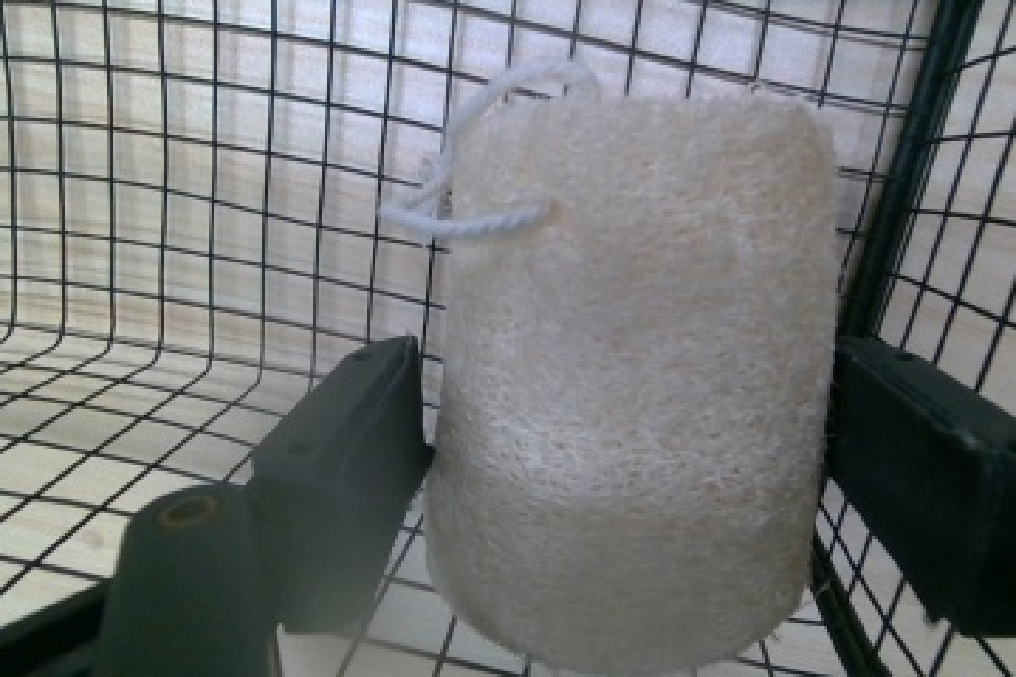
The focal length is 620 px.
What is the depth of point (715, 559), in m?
0.069
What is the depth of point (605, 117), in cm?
6.3
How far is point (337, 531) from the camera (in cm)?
6.6
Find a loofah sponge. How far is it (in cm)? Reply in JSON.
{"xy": [622, 495], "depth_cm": 6.7}
